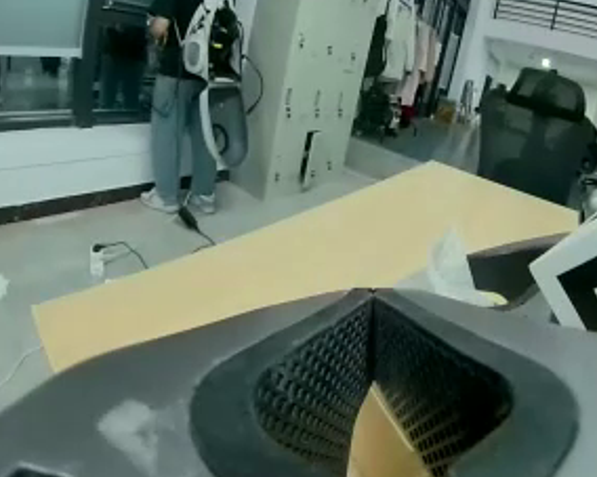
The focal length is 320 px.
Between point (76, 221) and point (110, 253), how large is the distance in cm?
31.3

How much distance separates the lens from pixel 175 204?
69.34 inches

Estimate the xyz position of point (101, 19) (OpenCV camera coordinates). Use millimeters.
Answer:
(-1129, -1067, 1365)

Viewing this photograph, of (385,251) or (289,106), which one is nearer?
(385,251)

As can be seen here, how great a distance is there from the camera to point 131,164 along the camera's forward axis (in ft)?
5.494

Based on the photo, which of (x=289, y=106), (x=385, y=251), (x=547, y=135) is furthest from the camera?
(x=289, y=106)

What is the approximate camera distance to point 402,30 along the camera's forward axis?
2382 millimetres

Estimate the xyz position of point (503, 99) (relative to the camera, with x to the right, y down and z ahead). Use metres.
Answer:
(0.783, -0.498, 0.973)

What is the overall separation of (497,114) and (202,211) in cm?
157.9

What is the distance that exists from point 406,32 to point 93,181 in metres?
2.751

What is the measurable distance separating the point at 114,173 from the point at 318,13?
145.8 cm

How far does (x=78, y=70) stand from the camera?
1.463 meters

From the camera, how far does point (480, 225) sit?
56.4cm

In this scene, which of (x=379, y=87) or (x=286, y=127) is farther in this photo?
(x=379, y=87)

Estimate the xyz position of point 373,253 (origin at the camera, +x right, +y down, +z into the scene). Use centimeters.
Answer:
(10.1, 2.3, 44.0)

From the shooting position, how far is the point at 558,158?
938 millimetres

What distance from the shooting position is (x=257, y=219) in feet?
6.267

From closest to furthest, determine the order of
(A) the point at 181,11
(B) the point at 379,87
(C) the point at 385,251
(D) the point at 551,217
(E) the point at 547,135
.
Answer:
(C) the point at 385,251 < (D) the point at 551,217 < (E) the point at 547,135 < (A) the point at 181,11 < (B) the point at 379,87

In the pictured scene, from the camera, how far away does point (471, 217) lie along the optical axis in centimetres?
59.2

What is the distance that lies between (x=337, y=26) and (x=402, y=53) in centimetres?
113.9

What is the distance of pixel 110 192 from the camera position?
1666 millimetres

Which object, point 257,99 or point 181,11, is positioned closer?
point 181,11

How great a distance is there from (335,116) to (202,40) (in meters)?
1.165
